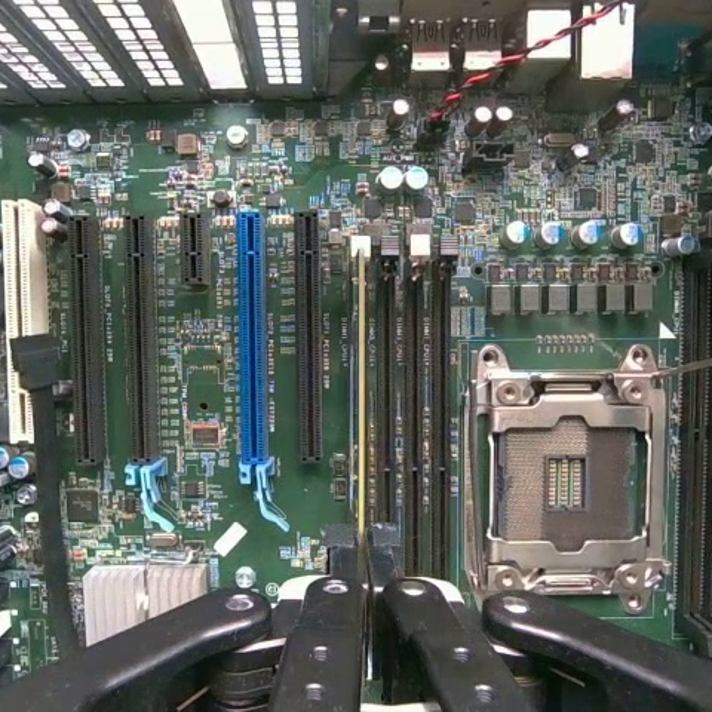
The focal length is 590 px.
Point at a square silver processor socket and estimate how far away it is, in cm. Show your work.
Location: (565, 475)
Edge pixels: (565, 372), (567, 594)
Apparent span = sqrt((567 - 565)^2 + (594 - 372)^2) = 222 px
Physical span ≈ 8.4 cm
Distance = focal length * physical span / apparent span = 590 * 8.4 / 222 = 22.3 cm
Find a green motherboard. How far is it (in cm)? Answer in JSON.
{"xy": [196, 193], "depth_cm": 21.6}
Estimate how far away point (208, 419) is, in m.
0.220
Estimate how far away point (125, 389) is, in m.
0.220
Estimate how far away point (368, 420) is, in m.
0.217
